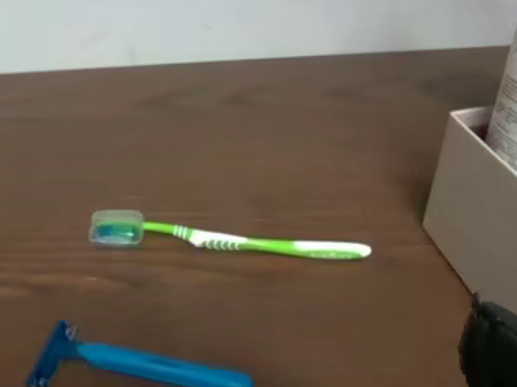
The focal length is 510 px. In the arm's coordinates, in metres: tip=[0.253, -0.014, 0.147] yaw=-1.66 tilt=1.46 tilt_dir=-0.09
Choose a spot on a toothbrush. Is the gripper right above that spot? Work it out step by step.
Toothbrush: pixel (120, 227)
Going straight down, the gripper lands: below the image
Gap right in the image ≈ -0.064 m
Gap up in the image ≈ 0.203 m
Image right, in the arm's axes = (cos(yaw), sin(yaw)) = (cos(-1.66), sin(-1.66)) = (-0.089, -0.996)
Image up, in the arm's axes = (-sin(yaw), cos(yaw)) = (0.996, -0.089)
Move = gap right × image right + gap up × image up = -0.064 × (-0.089, -0.996) + 0.203 × (0.996, -0.089) = (0.208, 0.046) m
Target = tip + move = (0.253, -0.014) + (0.208, 0.046) = (0.461, 0.032) m
Distance to move = √(0.208² + 0.046²) = 0.213 m
Lined up (within 0.02 m)? 0.213 ≥ 0.02, so no
